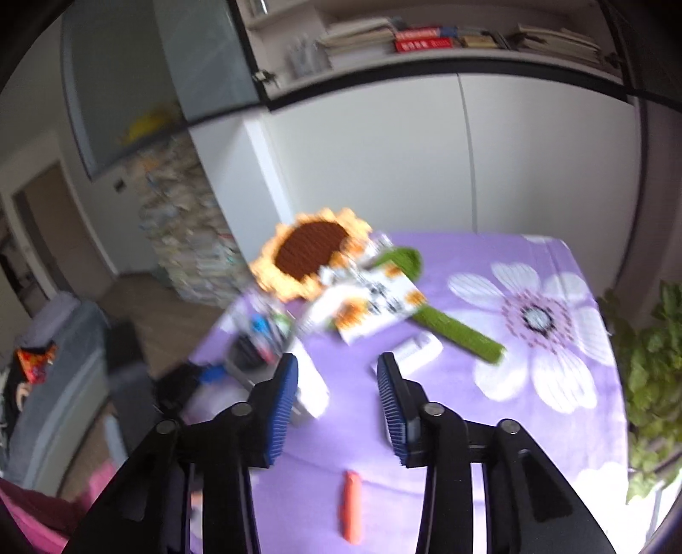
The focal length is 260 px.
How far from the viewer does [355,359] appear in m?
0.30

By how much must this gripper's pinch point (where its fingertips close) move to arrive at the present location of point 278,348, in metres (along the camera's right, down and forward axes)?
(-0.049, 0.008, 0.071)

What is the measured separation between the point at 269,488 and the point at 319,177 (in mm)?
706

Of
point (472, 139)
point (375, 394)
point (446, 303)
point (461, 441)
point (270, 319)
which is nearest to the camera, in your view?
point (461, 441)

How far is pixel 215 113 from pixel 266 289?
0.43 metres

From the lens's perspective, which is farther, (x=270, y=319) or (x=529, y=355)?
(x=529, y=355)

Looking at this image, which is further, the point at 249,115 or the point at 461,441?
the point at 249,115

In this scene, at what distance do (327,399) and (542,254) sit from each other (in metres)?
0.40

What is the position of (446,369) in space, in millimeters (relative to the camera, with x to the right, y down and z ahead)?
(115, 83, 256)

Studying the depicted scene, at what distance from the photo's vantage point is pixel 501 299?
0.30 metres

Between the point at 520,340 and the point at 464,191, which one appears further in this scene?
the point at 464,191

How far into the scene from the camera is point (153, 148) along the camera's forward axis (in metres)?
0.93

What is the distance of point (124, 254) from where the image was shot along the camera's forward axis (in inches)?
91.37

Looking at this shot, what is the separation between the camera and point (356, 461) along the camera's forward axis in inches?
8.05

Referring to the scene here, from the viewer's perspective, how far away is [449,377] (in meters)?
0.25

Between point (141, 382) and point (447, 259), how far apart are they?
0.42 m

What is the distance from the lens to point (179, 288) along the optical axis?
151.2cm

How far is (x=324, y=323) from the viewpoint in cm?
31.4

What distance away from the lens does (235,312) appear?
1.426 ft

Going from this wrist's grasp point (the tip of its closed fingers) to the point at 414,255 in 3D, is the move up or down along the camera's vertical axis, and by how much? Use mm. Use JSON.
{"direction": "up", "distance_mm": 91}

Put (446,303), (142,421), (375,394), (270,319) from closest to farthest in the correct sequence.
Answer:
1. (142,421)
2. (270,319)
3. (375,394)
4. (446,303)

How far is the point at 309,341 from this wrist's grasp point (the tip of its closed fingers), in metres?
0.21

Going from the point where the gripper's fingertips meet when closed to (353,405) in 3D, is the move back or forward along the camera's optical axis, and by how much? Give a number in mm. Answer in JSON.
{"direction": "forward", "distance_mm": 124}

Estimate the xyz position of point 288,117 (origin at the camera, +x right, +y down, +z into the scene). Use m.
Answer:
(-0.136, -0.466, 0.586)

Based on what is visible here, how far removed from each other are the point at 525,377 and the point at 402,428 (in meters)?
0.23

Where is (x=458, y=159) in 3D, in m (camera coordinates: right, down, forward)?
(0.284, -0.313, 0.521)

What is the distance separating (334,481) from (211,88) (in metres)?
0.81
